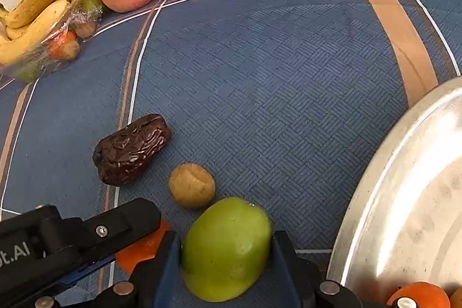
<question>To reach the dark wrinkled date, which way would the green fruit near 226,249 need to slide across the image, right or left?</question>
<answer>Left</answer>
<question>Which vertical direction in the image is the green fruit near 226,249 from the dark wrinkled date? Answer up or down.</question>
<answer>Down</answer>
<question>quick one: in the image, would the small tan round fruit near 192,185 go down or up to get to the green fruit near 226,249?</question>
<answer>Down</answer>
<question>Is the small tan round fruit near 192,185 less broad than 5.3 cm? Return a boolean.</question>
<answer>True</answer>
